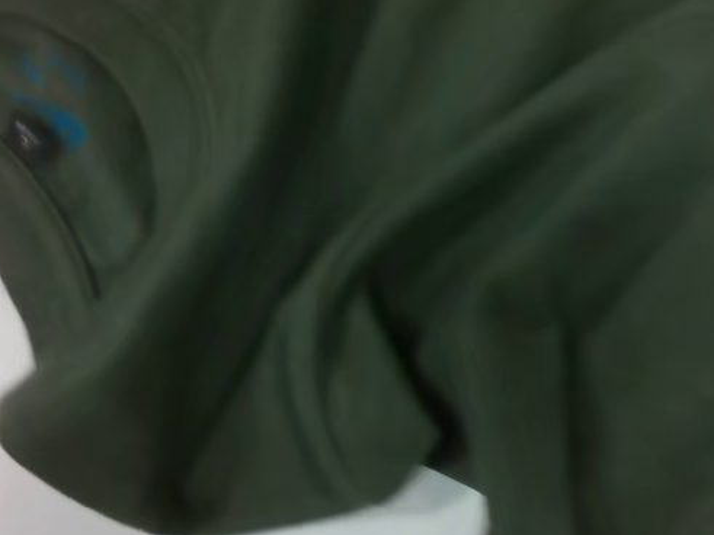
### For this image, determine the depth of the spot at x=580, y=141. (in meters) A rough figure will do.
0.25 metres

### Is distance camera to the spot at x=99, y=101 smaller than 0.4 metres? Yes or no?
yes

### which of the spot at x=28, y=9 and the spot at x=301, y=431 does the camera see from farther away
the spot at x=28, y=9

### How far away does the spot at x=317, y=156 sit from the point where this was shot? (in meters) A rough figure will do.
0.27 metres

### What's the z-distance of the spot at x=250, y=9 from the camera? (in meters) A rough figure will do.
0.29 metres

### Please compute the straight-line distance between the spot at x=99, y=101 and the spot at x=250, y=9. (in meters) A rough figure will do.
0.06 metres

